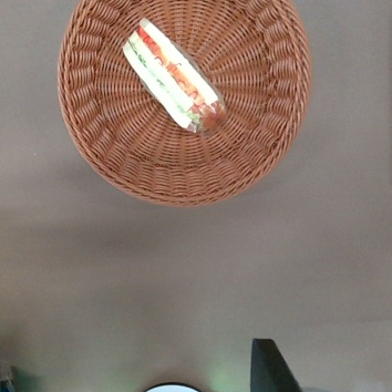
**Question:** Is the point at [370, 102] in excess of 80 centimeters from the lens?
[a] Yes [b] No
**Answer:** [b] No

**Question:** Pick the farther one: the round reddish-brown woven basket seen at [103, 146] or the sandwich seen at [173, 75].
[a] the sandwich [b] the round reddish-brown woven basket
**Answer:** [b] the round reddish-brown woven basket

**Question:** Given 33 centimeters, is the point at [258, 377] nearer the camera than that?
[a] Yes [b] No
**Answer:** [a] Yes

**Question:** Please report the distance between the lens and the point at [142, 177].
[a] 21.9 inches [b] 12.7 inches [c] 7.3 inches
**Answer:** [a] 21.9 inches

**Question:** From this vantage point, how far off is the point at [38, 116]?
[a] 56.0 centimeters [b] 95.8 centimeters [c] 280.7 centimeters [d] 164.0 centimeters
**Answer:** [a] 56.0 centimeters

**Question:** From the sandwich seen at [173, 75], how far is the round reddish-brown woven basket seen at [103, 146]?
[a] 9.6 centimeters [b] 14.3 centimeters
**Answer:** [b] 14.3 centimeters

